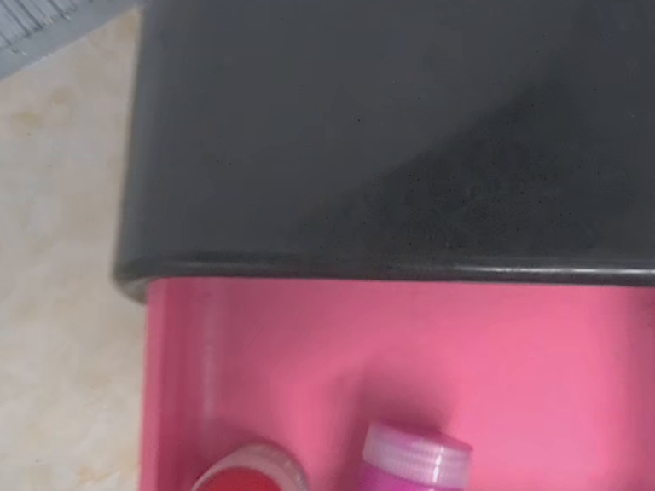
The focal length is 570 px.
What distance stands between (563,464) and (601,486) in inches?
0.51

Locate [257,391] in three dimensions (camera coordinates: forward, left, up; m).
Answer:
(0.185, 0.022, -0.046)

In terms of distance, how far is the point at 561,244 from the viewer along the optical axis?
0.144 m

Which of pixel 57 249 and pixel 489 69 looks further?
pixel 57 249

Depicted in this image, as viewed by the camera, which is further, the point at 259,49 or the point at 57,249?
the point at 57,249

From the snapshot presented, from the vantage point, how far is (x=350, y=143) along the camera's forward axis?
0.508ft

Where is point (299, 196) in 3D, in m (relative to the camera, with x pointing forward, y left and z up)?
(0.152, 0.007, 0.011)

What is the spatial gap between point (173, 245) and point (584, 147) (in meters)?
0.110

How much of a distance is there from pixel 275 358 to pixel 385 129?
7.8 centimetres

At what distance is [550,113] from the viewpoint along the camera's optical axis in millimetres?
153

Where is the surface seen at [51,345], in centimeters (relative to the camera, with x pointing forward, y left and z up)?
(33.0, 15.8, -5.6)

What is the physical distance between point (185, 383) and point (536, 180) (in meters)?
0.118

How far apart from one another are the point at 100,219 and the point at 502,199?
0.271 meters

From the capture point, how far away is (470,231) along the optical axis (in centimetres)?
14.6

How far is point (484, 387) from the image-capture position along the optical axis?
0.180 metres

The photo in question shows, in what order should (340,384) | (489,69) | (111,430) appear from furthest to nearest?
(111,430), (340,384), (489,69)

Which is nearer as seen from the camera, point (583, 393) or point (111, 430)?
point (583, 393)

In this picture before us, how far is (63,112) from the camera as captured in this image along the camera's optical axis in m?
0.369

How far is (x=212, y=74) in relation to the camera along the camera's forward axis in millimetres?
164

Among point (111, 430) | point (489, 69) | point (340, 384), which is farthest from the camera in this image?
point (111, 430)

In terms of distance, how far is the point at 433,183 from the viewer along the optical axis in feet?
0.493

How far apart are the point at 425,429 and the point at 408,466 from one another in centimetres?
2.3

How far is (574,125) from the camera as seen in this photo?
15.2cm
